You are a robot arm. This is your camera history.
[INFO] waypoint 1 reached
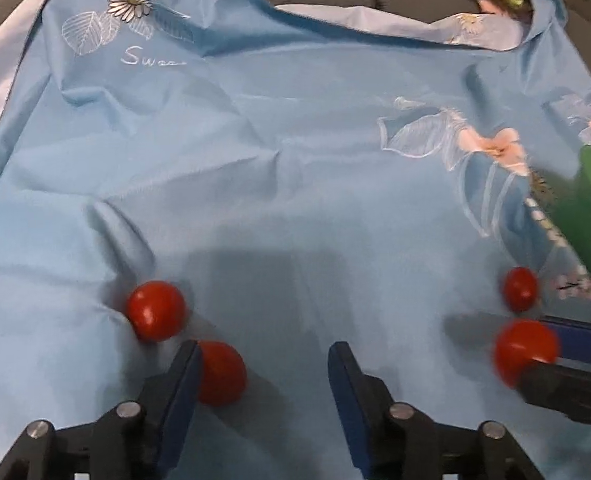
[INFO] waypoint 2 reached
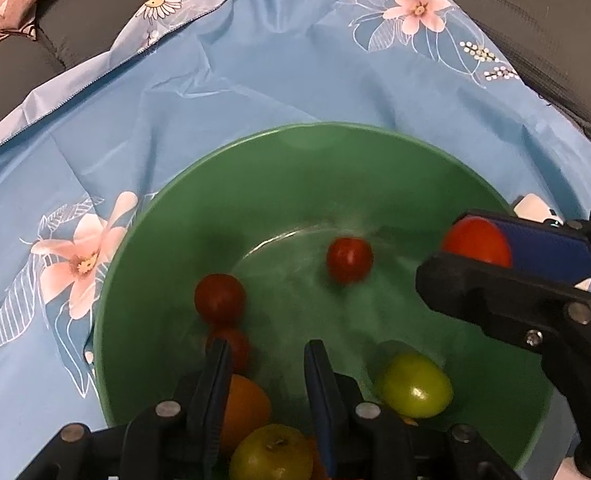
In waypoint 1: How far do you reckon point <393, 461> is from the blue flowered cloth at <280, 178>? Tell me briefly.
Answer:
Somewhere around 6.6 inches.
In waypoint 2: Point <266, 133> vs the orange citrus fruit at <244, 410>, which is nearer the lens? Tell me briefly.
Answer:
The orange citrus fruit at <244, 410>, it seems.
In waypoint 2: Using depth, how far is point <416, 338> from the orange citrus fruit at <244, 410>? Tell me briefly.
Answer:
approx 4.3 inches
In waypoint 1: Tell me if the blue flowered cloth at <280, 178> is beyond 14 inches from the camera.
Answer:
No.
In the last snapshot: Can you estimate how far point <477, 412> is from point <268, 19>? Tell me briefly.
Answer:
Around 22.0 inches, point to point.
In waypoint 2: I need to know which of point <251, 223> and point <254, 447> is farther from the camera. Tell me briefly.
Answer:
I think point <251, 223>.
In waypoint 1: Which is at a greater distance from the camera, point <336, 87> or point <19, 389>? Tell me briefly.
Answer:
Point <336, 87> is the farther one.
